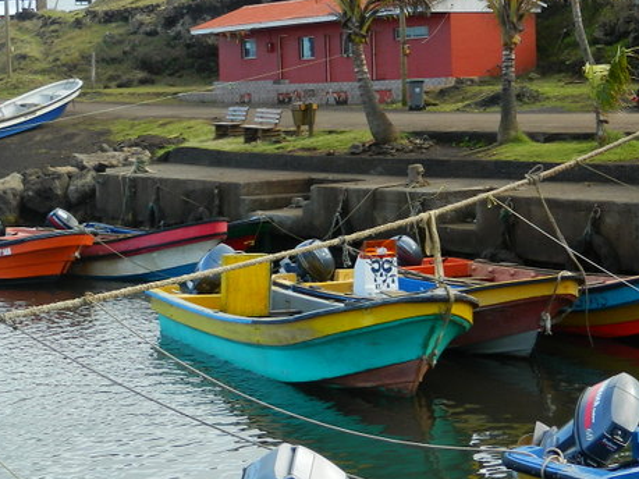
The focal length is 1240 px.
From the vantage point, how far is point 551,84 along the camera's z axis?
3671cm

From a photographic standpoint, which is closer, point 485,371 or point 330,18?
point 485,371

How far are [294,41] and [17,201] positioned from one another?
16554 millimetres

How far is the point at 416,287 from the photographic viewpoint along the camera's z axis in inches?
628

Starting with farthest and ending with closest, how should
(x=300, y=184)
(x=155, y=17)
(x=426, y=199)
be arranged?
(x=155, y=17) > (x=300, y=184) > (x=426, y=199)

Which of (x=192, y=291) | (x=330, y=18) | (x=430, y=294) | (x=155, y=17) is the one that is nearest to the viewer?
(x=430, y=294)

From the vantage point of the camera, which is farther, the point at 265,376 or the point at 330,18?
the point at 330,18

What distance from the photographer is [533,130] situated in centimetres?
2635

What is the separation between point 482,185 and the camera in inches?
841

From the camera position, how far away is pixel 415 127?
2952 cm

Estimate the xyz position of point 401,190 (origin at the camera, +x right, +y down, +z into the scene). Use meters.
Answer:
(1.45, -0.87, 21.85)

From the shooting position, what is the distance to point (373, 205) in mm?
22444

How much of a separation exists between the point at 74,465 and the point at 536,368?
20.1ft

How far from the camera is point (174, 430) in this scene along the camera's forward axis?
44.3 feet

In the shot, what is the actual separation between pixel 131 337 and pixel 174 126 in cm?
1988

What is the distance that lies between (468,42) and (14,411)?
2746 centimetres

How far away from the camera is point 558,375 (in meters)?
15.3

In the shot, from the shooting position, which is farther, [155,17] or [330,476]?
[155,17]

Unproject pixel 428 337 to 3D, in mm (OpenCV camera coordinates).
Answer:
(1233, 1106, 14122)

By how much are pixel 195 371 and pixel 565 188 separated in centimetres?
815

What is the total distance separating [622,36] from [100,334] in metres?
25.8

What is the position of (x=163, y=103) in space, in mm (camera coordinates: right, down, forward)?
(-5982, -5223, 47670)

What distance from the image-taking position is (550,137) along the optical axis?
24.7 m
